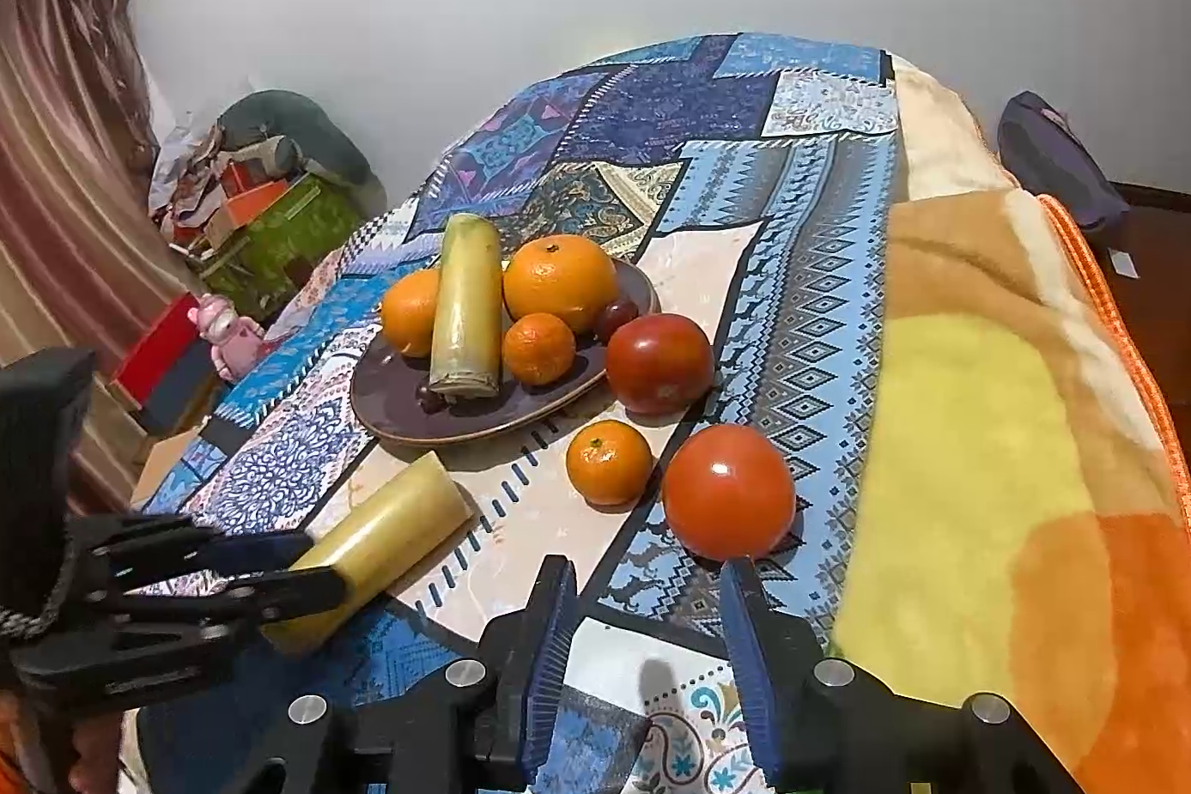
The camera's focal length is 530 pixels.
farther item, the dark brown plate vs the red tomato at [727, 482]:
The dark brown plate
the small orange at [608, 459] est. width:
3.5 cm
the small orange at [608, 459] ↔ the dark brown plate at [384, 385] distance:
18.3 cm
